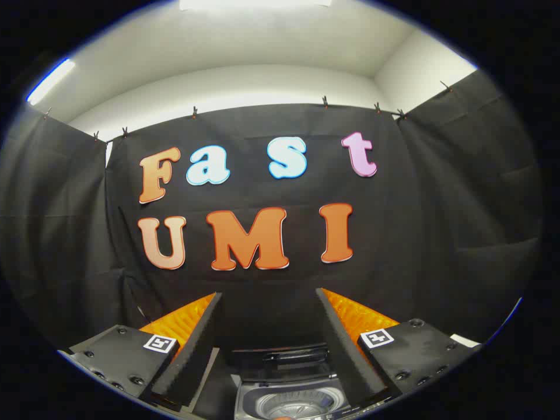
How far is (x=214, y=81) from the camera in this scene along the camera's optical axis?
111.5cm

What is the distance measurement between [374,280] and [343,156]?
77.9 centimetres

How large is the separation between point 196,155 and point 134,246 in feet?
2.43

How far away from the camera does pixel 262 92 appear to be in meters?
1.08

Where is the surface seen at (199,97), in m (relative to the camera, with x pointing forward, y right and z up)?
(1.087, -0.568, 0.965)

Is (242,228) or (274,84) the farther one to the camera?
(274,84)

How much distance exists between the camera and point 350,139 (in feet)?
3.20

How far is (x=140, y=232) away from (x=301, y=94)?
4.741 feet

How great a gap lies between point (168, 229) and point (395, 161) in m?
1.36

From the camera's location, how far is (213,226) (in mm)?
904

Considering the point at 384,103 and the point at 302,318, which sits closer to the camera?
the point at 302,318

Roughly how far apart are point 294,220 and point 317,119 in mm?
697

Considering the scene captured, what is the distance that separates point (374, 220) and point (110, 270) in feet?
5.04

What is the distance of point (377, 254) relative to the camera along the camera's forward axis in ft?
2.87

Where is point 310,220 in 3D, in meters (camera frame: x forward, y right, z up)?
(0.908, 0.145, -0.055)

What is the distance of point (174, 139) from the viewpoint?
39.00 inches

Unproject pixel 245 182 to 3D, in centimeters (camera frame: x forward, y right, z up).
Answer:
(94.2, -17.3, 15.8)

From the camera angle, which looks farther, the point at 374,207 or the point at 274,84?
the point at 274,84

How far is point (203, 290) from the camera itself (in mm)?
882

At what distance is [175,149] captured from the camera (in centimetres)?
97.3

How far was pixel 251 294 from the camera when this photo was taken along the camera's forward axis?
871 millimetres
